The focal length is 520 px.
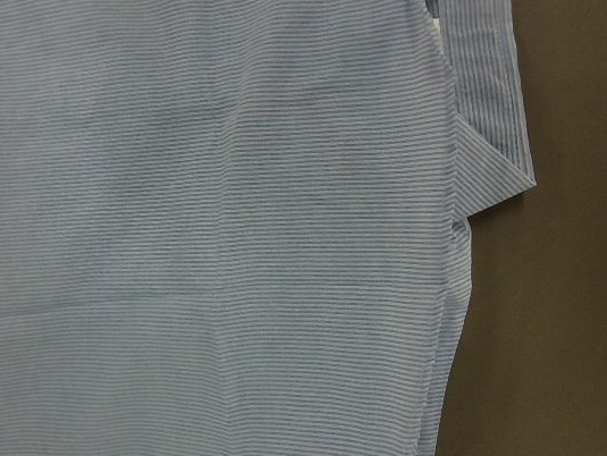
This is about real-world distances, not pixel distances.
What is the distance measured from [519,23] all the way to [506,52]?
0.02 metres

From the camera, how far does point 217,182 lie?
12.16 inches

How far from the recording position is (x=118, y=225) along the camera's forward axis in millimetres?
324

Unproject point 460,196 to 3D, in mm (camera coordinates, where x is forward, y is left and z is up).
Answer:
(283, -84, 17)

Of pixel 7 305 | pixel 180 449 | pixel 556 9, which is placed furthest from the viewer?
pixel 7 305

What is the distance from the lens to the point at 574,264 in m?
0.28

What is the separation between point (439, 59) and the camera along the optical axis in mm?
268

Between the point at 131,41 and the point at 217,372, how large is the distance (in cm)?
20.4

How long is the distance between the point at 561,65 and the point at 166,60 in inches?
8.65

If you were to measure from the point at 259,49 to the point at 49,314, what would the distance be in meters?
0.21

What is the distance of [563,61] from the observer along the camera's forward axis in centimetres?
27.2

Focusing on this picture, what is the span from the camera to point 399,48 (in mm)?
275

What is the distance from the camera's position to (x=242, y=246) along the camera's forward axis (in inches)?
11.96

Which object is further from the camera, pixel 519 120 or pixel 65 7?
pixel 65 7

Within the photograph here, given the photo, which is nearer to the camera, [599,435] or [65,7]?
[599,435]

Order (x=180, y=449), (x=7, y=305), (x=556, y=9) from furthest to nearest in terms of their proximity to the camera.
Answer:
(x=7, y=305) > (x=180, y=449) > (x=556, y=9)

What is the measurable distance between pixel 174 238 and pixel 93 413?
4.63 inches

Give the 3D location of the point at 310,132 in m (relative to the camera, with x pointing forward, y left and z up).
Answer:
(0.295, -0.004, 0.054)

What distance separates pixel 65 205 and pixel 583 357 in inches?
12.38

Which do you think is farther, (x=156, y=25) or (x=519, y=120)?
(x=156, y=25)

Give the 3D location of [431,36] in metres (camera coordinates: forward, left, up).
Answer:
(0.272, -0.067, 0.100)

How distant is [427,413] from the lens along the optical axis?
0.29 meters

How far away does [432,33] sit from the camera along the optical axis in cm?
27.2
